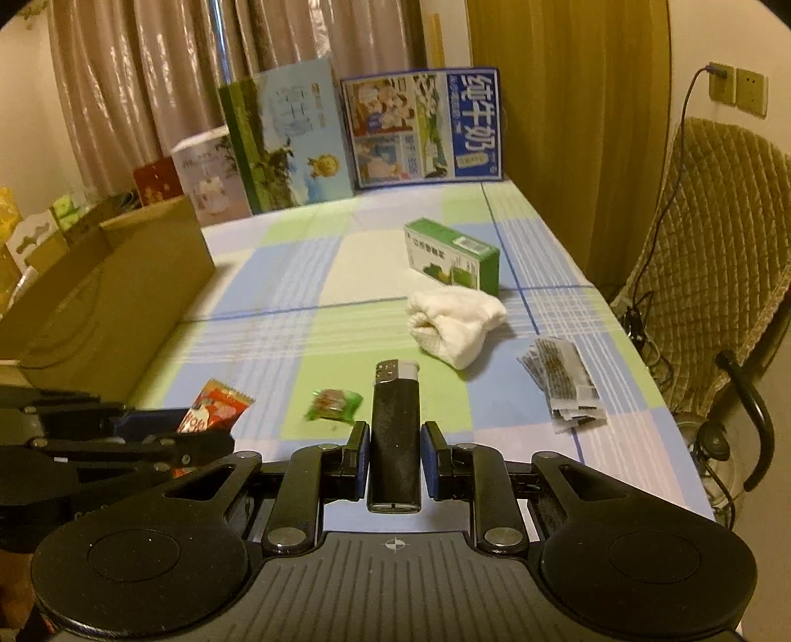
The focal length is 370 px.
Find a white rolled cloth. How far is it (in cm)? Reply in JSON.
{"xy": [458, 321], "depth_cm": 29.5}
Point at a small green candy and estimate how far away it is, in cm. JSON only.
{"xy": [330, 405], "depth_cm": 29.7}
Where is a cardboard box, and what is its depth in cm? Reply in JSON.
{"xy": [124, 292], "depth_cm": 32.0}
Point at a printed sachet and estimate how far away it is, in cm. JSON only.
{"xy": [561, 381], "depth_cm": 25.1}
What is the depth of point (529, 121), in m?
0.645
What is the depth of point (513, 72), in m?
0.575
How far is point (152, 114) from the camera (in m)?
1.193
